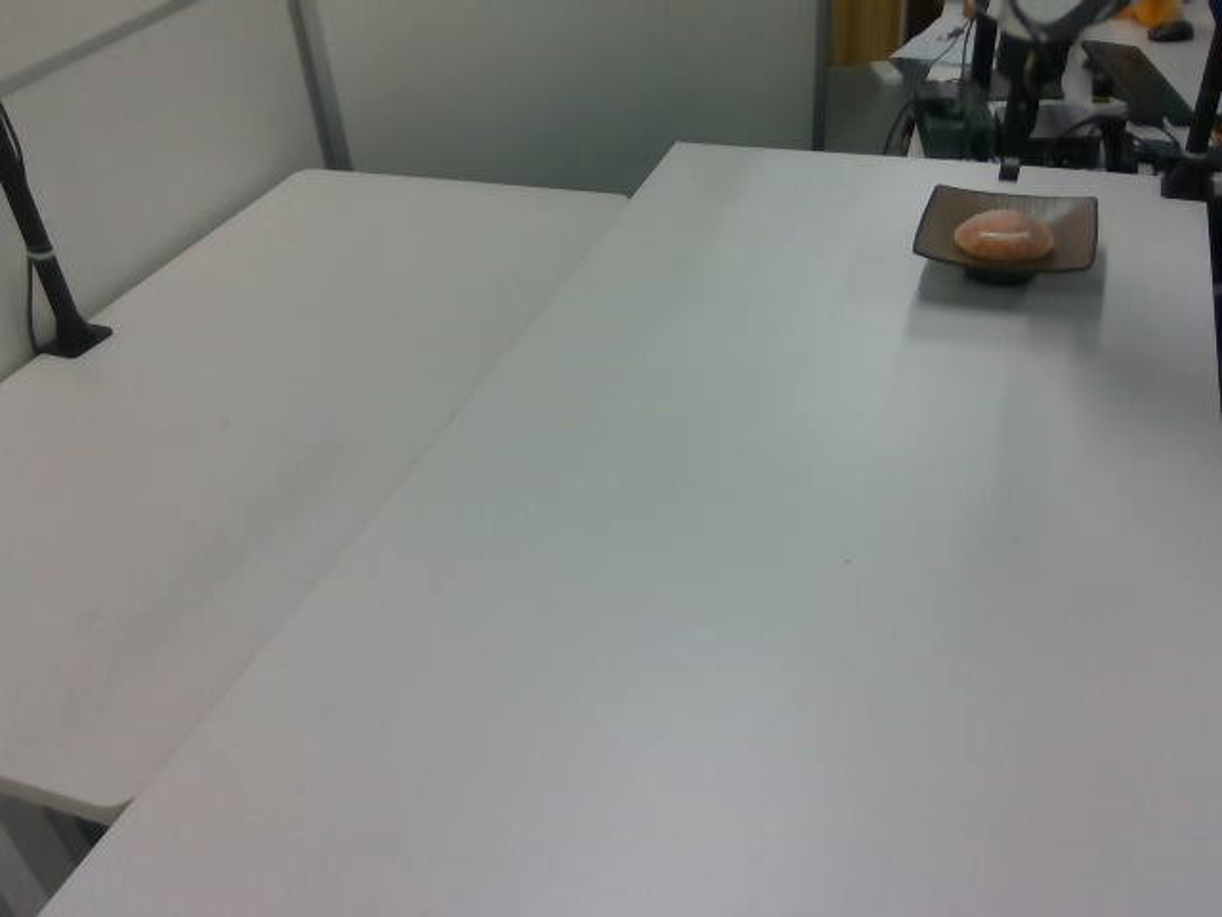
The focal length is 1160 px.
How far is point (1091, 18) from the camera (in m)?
1.090
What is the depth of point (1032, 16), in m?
1.120
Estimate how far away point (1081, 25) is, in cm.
110.0
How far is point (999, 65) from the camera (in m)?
1.301
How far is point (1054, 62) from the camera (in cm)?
127.0
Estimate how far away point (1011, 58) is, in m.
1.279
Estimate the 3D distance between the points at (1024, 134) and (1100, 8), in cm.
22.3
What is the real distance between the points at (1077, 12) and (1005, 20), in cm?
17.7
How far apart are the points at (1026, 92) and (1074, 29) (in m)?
0.187
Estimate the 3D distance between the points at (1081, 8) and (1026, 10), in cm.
5.5
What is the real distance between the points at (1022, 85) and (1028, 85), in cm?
0.6
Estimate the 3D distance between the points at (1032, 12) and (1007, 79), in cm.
18.5
